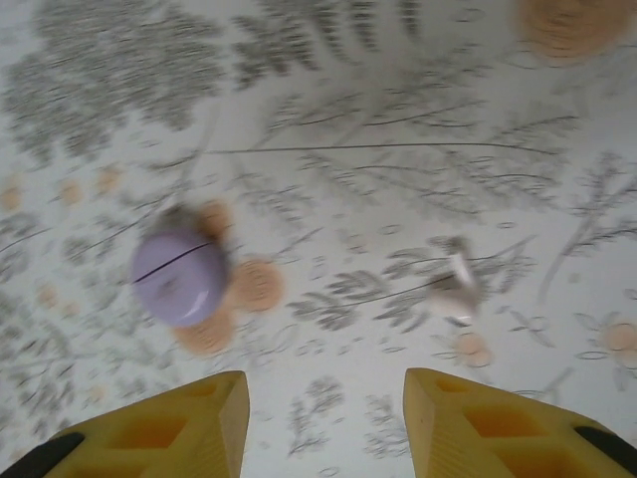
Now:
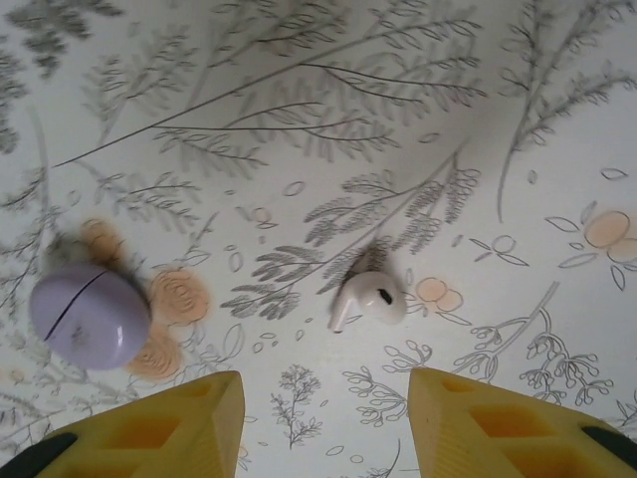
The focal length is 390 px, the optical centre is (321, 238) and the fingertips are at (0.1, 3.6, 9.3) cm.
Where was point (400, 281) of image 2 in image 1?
[445, 329]
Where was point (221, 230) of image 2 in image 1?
[318, 242]
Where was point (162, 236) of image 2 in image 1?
[266, 232]
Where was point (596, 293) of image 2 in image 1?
[599, 387]
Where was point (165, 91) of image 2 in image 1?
[324, 128]
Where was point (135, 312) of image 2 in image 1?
[220, 284]
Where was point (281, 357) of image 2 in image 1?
[319, 365]
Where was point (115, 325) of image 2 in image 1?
[203, 288]
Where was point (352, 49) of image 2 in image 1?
[472, 147]
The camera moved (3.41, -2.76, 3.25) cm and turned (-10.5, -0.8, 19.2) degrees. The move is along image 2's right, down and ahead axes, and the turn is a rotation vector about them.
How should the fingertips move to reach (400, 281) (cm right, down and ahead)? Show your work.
Same point in image 1: (445, 329)
Lens distortion: small
Without the rotation = (445, 329) rotated by (10.5, 0.8, -19.2) degrees = (460, 212)
Disparity in y = 212 − 281 = -69 px
Pixels from centre = 212 − 238 = -26 px
Depth = (focal length × move down − pixels from centre × move ahead) / disparity = (390 × (-2.76) − (-26) × 3.25) / (-69) = (-1076.4 − (-84.5)) / (-69) = -991.9 / (-69) = 14.4 cm
Right of the camera = (x − centre x) × depth / focal length = (400 − 321) × 14.4 / 390 = 2.9 cm
Down from the camera = (y − centre y) × depth / focal length = (281 − 238) × 14.4 / 390 = 1.6 cm
Offset = (right, down, depth) − fingertips = (2.9, 1.6, 14.4) − (0.1, 3.6, 9.3) = (2.8, -2.0, 5.1) cm
Is that point where the fingertips would close? no
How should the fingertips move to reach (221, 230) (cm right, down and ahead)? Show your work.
Same point in image 1: (318, 242)
Lens distortion: small
Without the rotation = (318, 242) rotated by (10.5, 0.8, -19.2) degrees = (313, 171)
Disparity in x = 313 − 221 = 92 px
Pixels from centre = 313 − 321 = -8 px
Depth = (focal length × move right − pixels from centre × move ahead) / disparity = (390 × 3.41 − (-8) × 3.25) / 92 = (1329.9 − (-26)) / 92 = 1355.9 / 92 = 14.7 cm
Right of the camera = (x − centre x) × depth / focal length = (221 − 321) × 14.7 / 390 = -3.8 cm
Down from the camera = (y − centre y) × depth / focal length = (230 − 238) × 14.7 / 390 = -0.3 cm
Offset = (right, down, depth) − fingertips = (-3.8, -0.3, 14.7) − (0.1, 3.6, 9.3) = (-3.9, -3.9, 5.4) cm
Is that point where the fingertips would close? no
